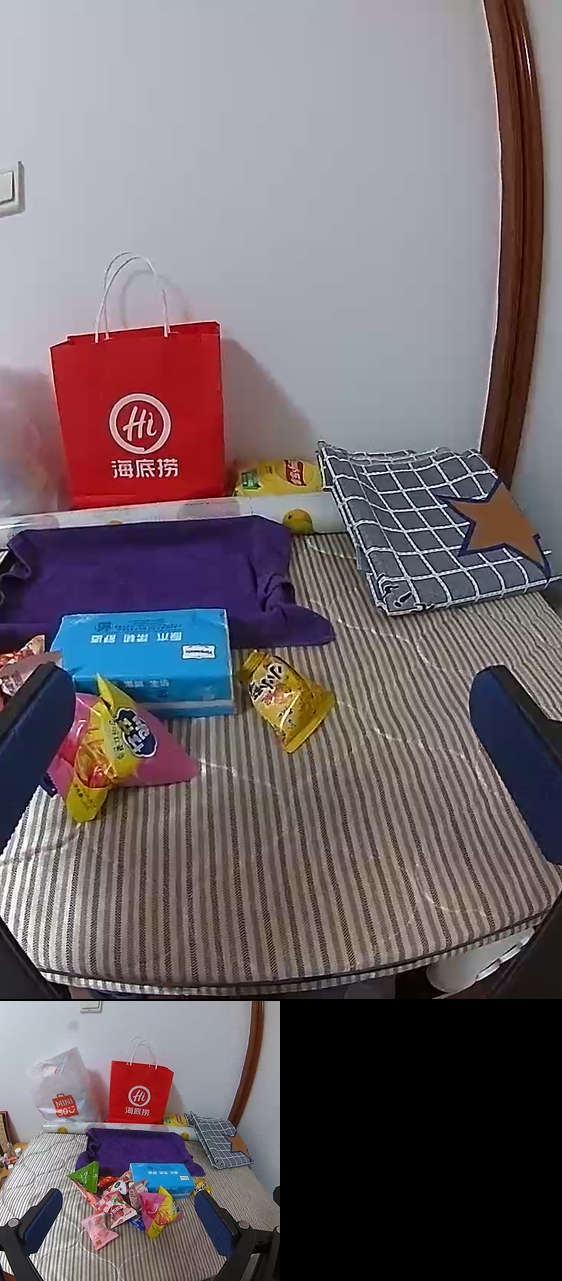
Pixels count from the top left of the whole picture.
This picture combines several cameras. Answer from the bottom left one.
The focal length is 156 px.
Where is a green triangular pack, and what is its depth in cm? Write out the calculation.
Location: (86, 1175)
Edges: (81, 1167), (95, 1193)
Size in the image = sqrt((95 - 81)^2 + (1193 - 1167)^2) = 30 px
True size ≈ 7.0 cm
Depth = focal length * true size / size in the image = 156 * 7.0 / 30 = 36.4 cm
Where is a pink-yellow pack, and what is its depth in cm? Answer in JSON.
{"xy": [158, 1211], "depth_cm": 30.3}
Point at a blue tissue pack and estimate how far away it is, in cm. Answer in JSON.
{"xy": [159, 1179], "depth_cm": 37.3}
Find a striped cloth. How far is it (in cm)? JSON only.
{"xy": [126, 1256], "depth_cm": 26.4}
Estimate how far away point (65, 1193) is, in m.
0.37
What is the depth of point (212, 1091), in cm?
70.2
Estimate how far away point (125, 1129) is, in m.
0.58
